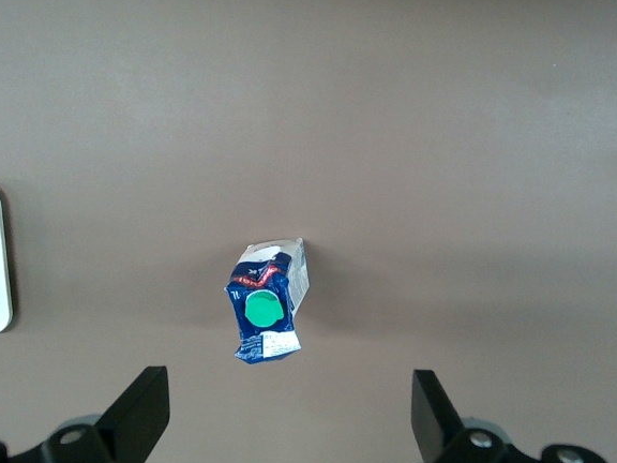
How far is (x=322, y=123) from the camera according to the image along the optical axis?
53.5 centimetres

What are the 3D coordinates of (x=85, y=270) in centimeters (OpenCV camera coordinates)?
(-31.4, 5.5, 59.0)

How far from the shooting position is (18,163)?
1.867 ft

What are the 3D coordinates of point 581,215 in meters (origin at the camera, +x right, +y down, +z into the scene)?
(0.362, -0.020, 0.535)

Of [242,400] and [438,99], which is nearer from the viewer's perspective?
[438,99]

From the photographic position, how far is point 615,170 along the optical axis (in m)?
0.522

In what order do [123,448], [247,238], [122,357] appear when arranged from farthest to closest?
[122,357]
[247,238]
[123,448]

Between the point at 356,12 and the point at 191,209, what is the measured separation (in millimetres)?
331

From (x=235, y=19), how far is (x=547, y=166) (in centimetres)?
44.3

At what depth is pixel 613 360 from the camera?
0.566 metres

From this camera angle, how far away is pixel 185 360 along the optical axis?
60.5cm

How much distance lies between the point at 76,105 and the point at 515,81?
1.868ft

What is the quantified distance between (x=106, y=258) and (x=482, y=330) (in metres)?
0.535

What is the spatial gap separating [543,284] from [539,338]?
3.07 inches

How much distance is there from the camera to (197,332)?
59.6cm

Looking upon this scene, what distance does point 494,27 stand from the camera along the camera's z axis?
502 mm

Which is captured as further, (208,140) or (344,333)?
(344,333)

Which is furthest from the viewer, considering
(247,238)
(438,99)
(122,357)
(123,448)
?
(122,357)

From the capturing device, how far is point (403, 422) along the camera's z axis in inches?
23.69

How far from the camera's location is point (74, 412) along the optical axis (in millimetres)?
631

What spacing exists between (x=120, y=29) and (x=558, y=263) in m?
0.652

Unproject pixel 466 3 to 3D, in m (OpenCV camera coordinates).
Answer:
(0.195, -0.281, 0.499)

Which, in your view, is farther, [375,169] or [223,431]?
[223,431]
